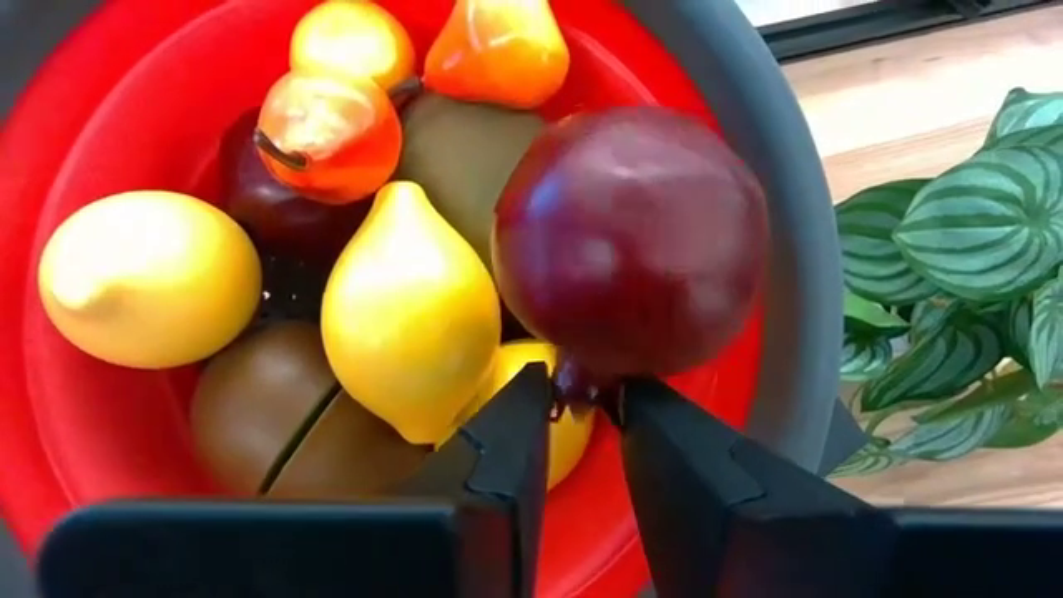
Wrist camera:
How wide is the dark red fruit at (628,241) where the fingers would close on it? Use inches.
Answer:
1.7 in
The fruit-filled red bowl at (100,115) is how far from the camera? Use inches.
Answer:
5.2 in
